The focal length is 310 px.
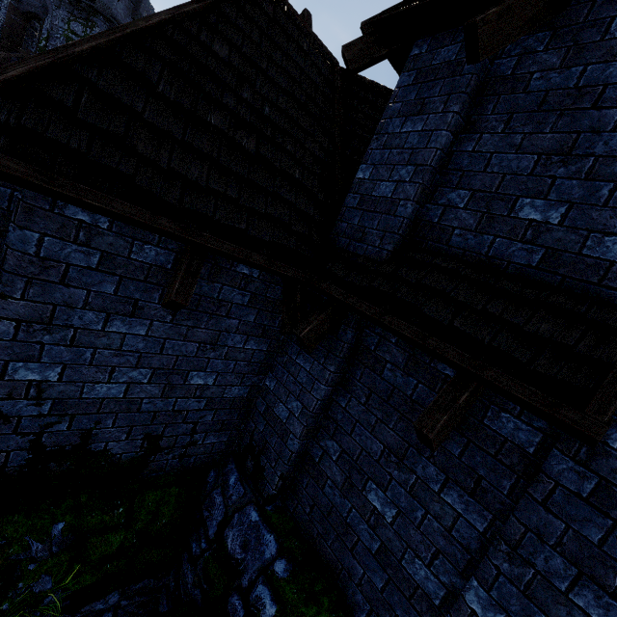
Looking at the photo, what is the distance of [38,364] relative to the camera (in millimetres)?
2721

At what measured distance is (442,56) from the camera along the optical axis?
326 cm

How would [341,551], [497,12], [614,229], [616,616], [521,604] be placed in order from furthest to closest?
[341,551]
[497,12]
[614,229]
[521,604]
[616,616]

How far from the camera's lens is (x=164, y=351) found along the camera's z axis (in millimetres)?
3385

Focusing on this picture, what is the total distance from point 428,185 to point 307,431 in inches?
120

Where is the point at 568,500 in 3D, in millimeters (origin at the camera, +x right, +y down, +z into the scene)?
(1647, 1219, 1955)

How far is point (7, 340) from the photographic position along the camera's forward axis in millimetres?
2525

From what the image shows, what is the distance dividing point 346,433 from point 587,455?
2053 mm

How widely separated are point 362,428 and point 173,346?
7.39 feet

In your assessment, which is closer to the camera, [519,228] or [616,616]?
[616,616]

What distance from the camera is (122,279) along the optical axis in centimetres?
286

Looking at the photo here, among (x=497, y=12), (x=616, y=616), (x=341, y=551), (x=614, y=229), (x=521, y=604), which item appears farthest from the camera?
(x=341, y=551)

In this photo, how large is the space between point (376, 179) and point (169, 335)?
291 centimetres

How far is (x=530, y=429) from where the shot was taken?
232 cm

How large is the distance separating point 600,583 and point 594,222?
2340 millimetres

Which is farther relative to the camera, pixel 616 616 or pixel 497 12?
pixel 497 12

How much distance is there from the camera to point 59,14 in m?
21.4

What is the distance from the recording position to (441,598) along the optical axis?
2.51 meters

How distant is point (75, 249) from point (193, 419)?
2447 millimetres

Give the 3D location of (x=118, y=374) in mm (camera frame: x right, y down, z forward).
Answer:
(-1962, 681, 3180)

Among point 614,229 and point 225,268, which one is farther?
point 225,268

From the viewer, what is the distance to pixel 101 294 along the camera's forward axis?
9.20ft

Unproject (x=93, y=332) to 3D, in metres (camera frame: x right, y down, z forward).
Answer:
(-2.01, 0.22, 2.88)
